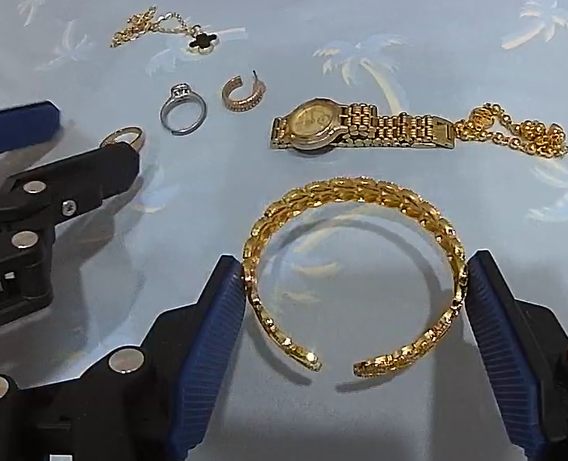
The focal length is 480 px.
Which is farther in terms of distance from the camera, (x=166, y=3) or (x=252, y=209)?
(x=166, y=3)

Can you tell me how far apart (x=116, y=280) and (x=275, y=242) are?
59 millimetres

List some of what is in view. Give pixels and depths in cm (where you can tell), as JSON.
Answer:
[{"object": "gold cuff bangle", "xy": [354, 270]}, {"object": "gold watch", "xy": [354, 127], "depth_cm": 16.8}]

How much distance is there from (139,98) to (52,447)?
0.172 meters

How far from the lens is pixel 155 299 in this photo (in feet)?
0.517

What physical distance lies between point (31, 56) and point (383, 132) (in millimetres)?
222

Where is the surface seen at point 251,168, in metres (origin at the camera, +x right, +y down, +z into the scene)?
(-0.012, -0.023, 0.178)

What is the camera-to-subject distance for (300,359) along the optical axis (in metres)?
0.131

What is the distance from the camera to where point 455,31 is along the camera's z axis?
0.646ft

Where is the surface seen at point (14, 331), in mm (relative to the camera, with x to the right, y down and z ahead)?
(-103, 42, 160)

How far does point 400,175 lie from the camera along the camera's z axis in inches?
6.46

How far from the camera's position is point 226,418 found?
134 millimetres

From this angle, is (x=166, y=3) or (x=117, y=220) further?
(x=166, y=3)

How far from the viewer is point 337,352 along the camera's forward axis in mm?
138

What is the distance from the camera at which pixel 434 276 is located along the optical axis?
0.468 ft

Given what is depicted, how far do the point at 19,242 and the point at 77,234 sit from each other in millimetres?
72

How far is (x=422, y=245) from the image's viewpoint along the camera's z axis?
0.149 meters
